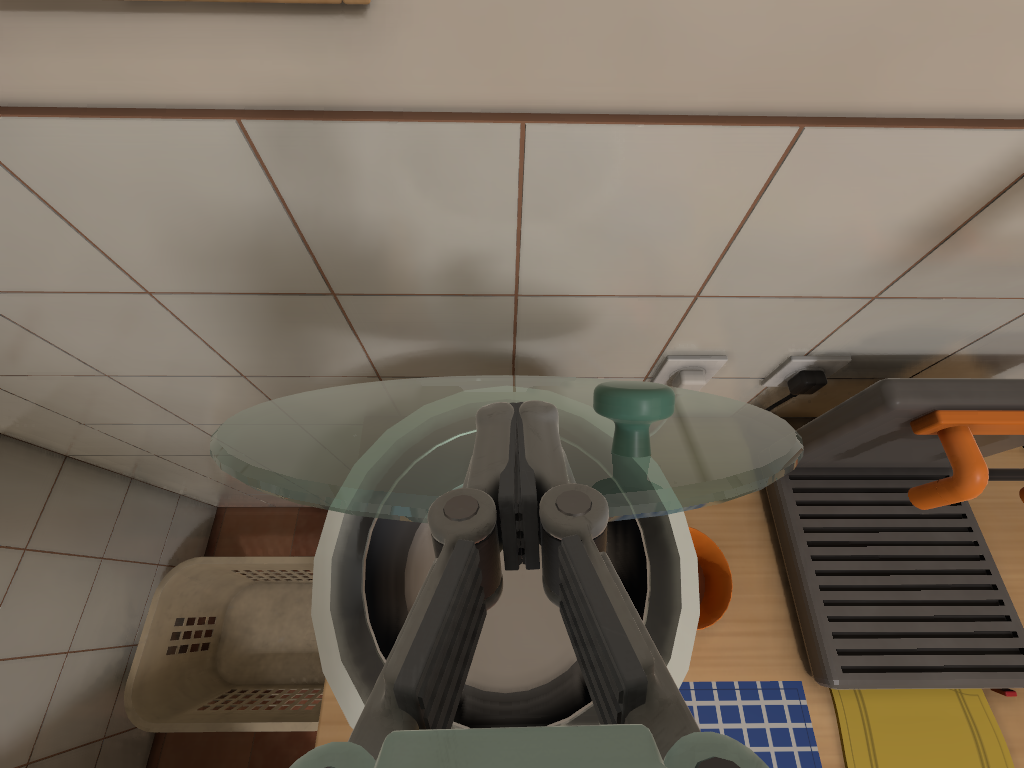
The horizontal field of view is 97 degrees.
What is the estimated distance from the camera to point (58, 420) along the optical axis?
83.0cm

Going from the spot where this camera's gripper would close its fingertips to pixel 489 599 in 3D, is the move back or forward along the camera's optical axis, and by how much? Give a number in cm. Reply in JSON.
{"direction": "back", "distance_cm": 3.1}

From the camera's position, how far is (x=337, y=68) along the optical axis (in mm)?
297

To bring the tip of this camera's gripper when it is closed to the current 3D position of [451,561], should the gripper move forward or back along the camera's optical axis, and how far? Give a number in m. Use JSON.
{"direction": "back", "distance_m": 0.047}

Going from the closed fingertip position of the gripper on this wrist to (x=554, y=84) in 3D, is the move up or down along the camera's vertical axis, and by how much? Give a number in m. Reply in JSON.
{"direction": "up", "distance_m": 0.225}

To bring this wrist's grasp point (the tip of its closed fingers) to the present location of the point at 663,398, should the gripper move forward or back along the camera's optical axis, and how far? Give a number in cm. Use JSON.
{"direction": "forward", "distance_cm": 3.6}

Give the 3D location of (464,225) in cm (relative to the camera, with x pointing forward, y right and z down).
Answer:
(40.7, -4.3, -14.2)

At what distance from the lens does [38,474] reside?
96.1cm

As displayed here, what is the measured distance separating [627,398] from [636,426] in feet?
0.051

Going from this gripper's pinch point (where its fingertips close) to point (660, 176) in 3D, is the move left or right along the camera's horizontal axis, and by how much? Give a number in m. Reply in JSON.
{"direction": "right", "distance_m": 0.116}

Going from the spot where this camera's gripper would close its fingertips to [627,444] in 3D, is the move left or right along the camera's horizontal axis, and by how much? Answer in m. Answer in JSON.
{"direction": "right", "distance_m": 0.044}

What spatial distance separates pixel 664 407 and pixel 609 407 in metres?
0.020

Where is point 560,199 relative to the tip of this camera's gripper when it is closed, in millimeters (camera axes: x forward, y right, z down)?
(246, 39, -177)

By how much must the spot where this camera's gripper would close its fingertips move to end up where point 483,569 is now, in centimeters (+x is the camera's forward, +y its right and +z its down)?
(-3.6, -0.8, 1.8)

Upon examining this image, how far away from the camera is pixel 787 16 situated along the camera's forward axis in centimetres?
27.1

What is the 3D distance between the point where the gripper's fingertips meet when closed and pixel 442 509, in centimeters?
4.0

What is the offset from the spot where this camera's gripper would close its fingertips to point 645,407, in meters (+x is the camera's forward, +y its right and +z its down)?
(0.034, 0.048, -0.014)

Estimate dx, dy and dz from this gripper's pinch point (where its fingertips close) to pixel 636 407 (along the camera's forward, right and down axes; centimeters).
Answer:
(3.5, 4.4, -1.4)

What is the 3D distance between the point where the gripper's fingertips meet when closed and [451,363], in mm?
515

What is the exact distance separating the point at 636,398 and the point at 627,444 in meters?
0.022
